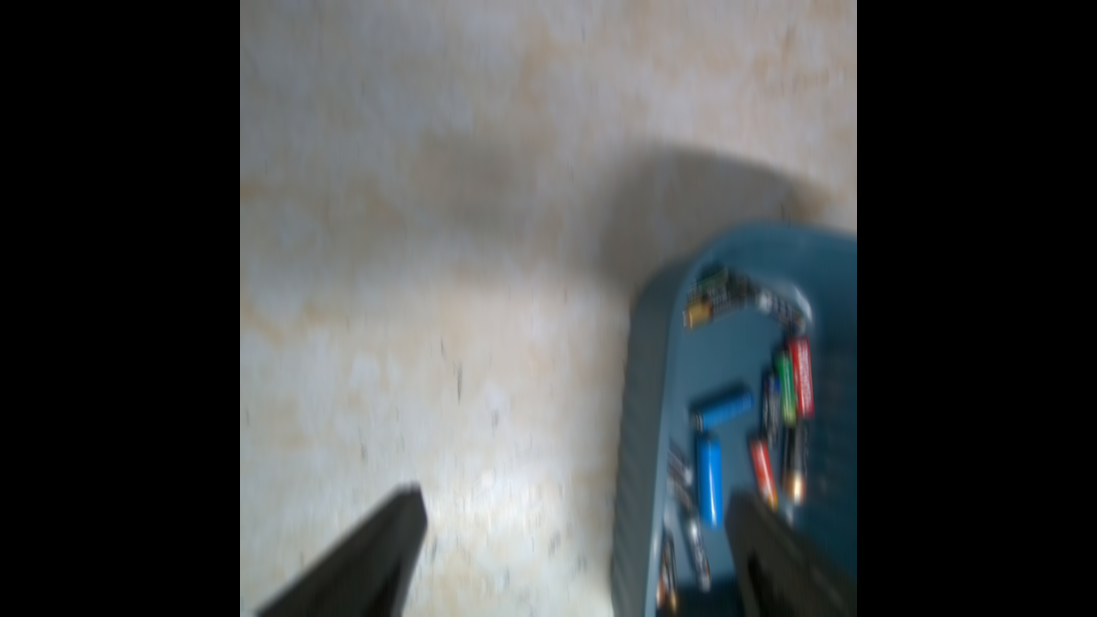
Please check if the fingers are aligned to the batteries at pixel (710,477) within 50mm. nope
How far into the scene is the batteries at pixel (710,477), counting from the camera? 213mm
